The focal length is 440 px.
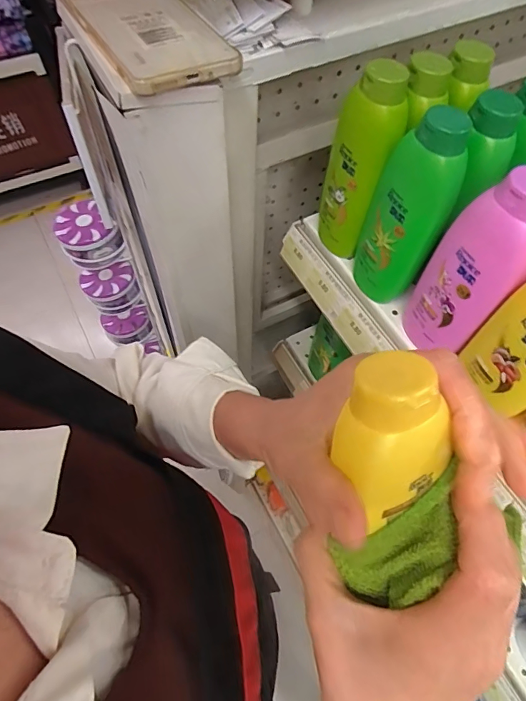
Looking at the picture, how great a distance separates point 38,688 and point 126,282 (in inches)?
17.21

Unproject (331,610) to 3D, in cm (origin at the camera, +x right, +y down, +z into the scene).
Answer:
(3.2, 12.2, 20.5)

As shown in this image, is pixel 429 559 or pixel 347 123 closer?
pixel 429 559

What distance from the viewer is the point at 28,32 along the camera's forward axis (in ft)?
5.181

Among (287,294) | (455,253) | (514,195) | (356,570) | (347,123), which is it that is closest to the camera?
(356,570)

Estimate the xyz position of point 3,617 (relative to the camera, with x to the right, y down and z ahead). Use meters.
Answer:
(-0.113, 0.117, 0.191)

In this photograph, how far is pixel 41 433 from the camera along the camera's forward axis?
0.742ft

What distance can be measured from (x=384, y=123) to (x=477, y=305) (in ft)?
0.485

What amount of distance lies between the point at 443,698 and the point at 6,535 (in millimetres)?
195

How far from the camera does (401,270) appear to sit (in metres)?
0.363

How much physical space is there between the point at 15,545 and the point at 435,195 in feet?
1.034

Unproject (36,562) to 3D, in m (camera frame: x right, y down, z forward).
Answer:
(-0.097, 0.091, 0.188)

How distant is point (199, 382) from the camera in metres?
0.338

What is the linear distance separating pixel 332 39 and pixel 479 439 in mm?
329

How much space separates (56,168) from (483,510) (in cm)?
230.1

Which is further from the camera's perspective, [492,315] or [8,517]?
[492,315]

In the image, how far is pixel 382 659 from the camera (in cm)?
18.9

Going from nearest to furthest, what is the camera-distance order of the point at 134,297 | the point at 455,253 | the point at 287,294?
the point at 455,253 < the point at 134,297 < the point at 287,294

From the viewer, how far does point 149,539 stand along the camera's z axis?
0.837 ft

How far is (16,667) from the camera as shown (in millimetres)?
184

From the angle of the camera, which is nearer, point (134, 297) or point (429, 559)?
point (429, 559)

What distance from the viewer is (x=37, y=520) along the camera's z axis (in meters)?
0.186

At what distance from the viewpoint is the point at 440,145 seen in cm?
27.6
